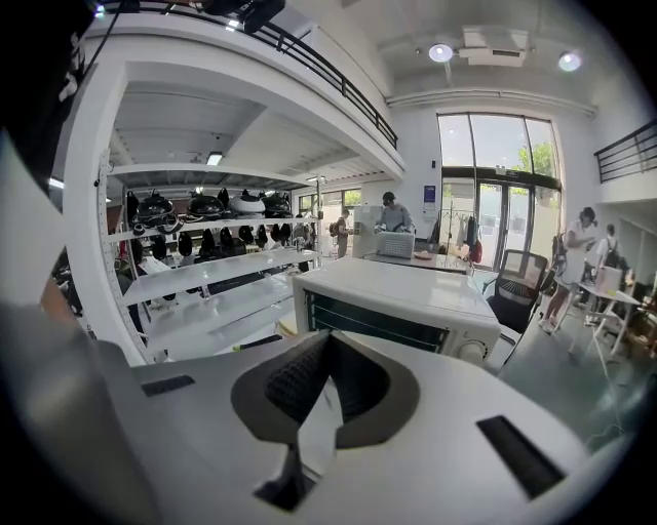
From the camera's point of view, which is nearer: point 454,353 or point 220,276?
Point 454,353.
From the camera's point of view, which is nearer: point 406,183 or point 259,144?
Point 259,144.
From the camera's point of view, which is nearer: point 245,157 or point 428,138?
Point 245,157.
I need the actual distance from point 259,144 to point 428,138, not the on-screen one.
Roughly 4.45 meters.
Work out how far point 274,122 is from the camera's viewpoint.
Roughly 1.86 meters.
